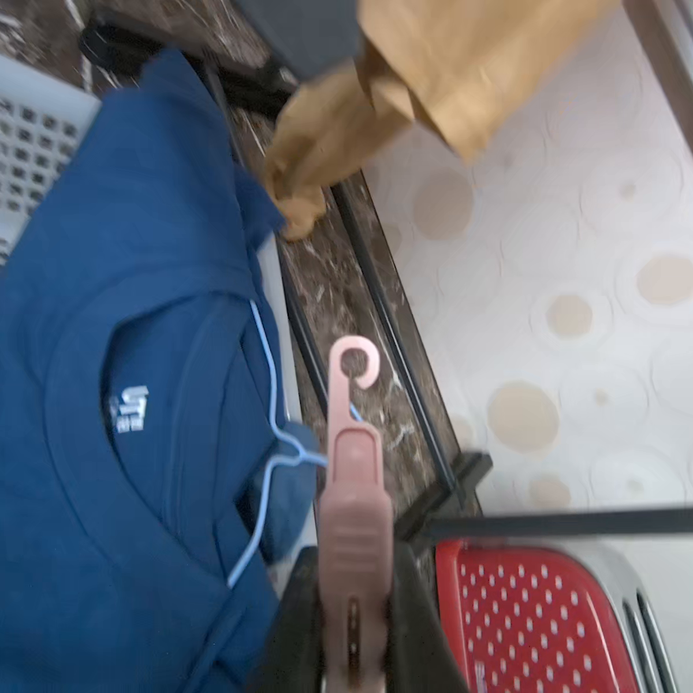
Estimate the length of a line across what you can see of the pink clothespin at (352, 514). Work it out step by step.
True size ≈ 1.4 cm
Edges: (319, 514), (392, 514)
Size in pixels = 392 − 319 = 73 px
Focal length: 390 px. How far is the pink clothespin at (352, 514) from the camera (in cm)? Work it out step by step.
Depth = focal length × true size / size in pixels = 390 × 1.4 / 73 = 7.5 cm
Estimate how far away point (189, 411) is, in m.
0.206
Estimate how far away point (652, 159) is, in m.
0.454
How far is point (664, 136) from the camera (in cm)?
44.5
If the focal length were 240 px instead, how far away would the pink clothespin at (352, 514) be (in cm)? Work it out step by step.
Depth = focal length × true size / size in pixels = 240 × 1.4 / 73 = 4.6 cm
